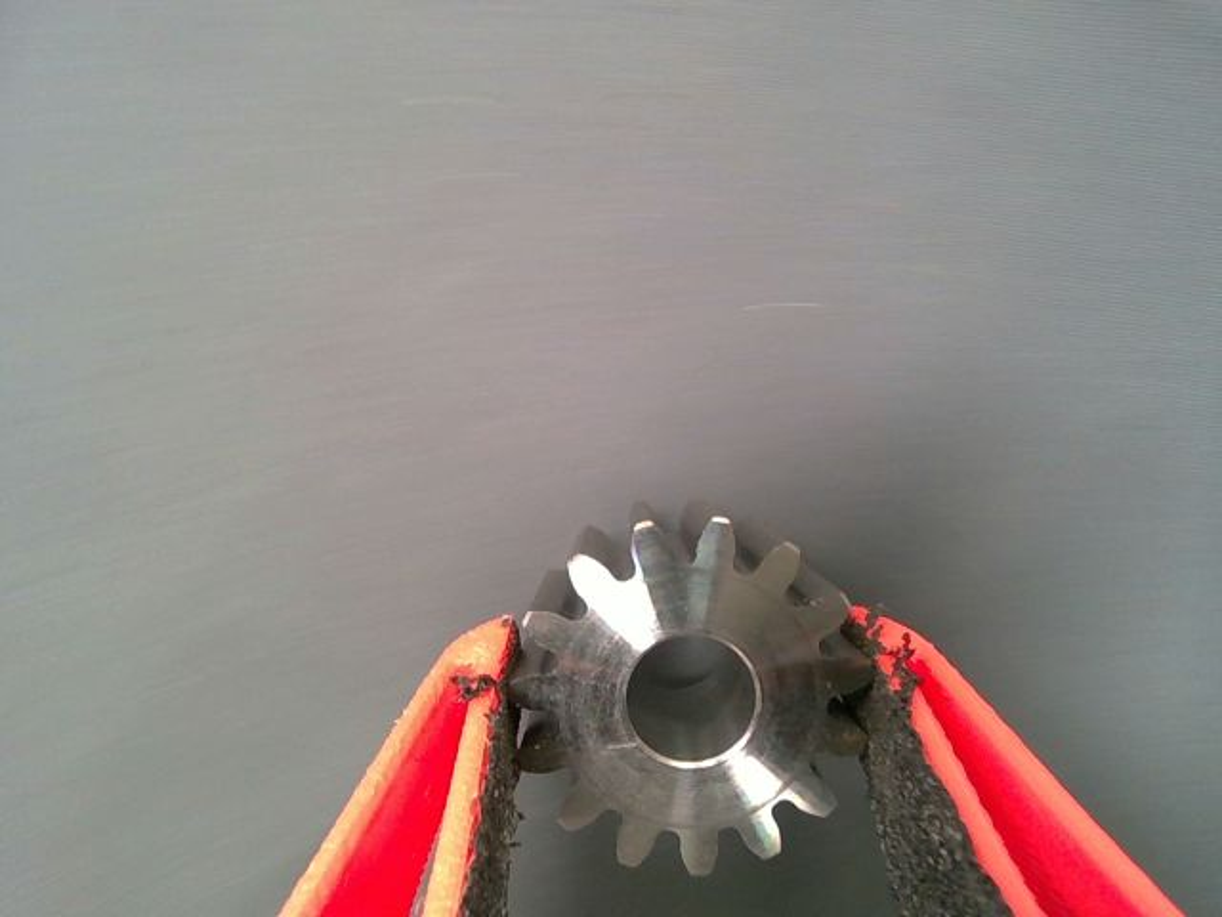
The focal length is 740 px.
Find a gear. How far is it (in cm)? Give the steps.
Pixel: (728, 730)
Endpoints: (616, 850), (762, 532)
Apparent span = sqrt((762 - 616)^2 + (850 - 532)^2) = 350 px
Physical span: about 4.0 cm
Distance from the camera = focal length * physical span / apparent span = 740 * 4.0 / 350 = 8.5 cm
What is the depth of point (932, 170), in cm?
11.6
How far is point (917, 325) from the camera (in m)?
0.116
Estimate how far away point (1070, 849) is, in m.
0.061
